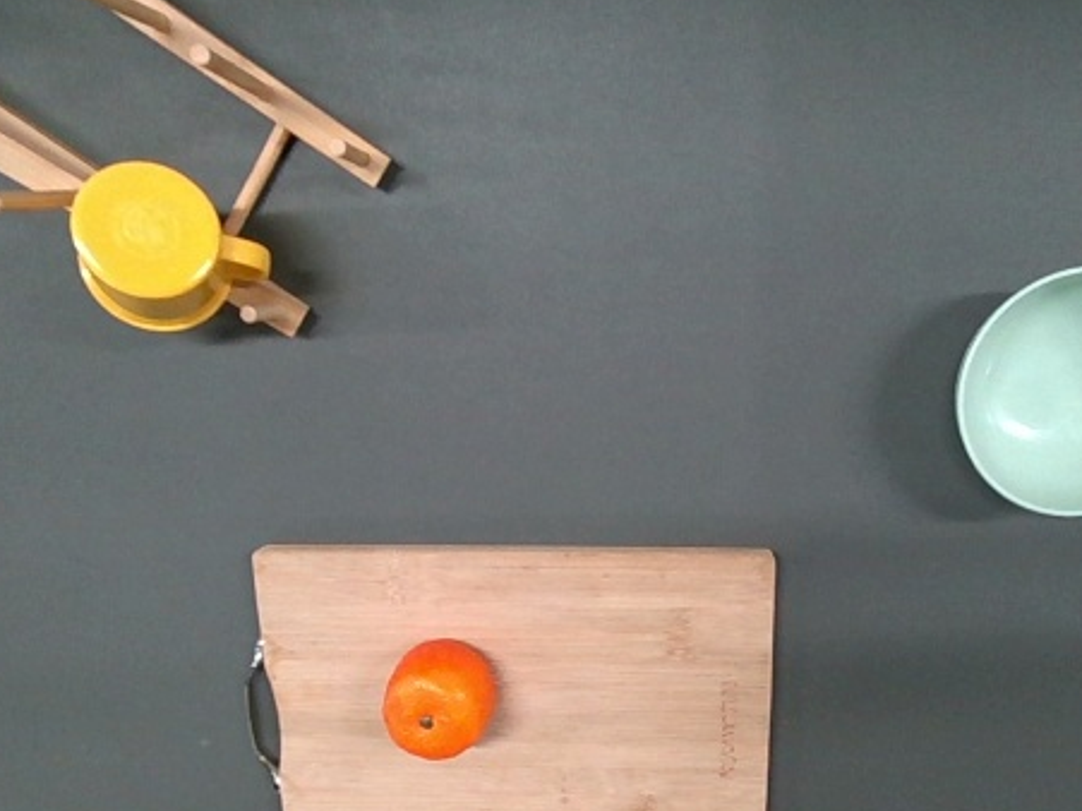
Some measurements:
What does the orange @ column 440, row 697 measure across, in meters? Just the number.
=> 0.066
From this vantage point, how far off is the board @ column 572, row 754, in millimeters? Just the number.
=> 618
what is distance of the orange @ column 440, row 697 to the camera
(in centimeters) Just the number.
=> 55.1
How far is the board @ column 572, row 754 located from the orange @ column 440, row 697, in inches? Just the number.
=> 4.4
